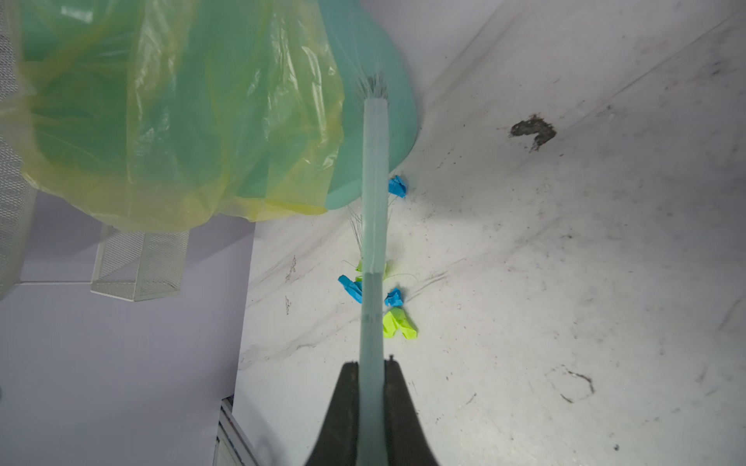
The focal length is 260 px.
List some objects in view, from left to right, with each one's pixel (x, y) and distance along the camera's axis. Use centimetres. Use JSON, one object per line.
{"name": "yellow plastic bag", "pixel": [146, 115], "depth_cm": 12.3}
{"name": "white mesh basket", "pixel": [166, 279], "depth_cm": 38.4}
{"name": "blue crumpled paper", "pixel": [354, 289], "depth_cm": 28.2}
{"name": "blue crumpled paper", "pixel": [393, 299], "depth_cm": 26.7}
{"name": "lime green crumpled paper", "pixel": [396, 319], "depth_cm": 25.8}

